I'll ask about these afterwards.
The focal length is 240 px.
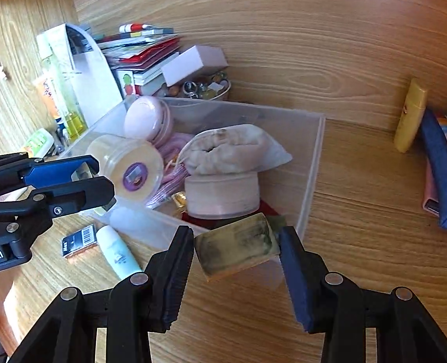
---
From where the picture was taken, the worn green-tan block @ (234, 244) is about 117 millimetres away.
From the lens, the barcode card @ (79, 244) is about 228 millimetres away.
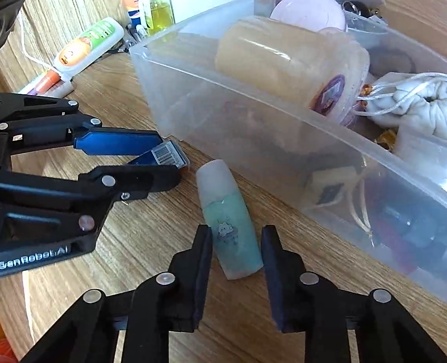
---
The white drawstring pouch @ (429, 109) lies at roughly 102 millimetres from the camera.
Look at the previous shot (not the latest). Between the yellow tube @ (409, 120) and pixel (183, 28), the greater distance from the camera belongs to pixel (183, 28).
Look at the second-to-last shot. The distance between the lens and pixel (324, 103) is 331 millimetres.
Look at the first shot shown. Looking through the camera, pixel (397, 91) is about 260 millimetres away.
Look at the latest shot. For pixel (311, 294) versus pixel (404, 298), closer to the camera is pixel (311, 294).
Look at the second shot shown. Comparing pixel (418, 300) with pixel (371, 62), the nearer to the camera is pixel (418, 300).
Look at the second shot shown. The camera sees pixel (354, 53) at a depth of 89 millimetres.
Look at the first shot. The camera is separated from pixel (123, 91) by 335 millimetres.
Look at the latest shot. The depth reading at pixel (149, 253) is 132 millimetres.
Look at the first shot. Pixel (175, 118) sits 310 millimetres from the camera.
